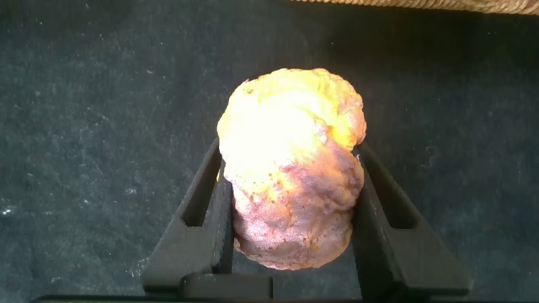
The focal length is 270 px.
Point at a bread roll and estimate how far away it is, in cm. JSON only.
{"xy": [291, 168], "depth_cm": 8.1}
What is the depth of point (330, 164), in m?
0.083
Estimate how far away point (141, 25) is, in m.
0.107
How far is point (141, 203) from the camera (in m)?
0.128
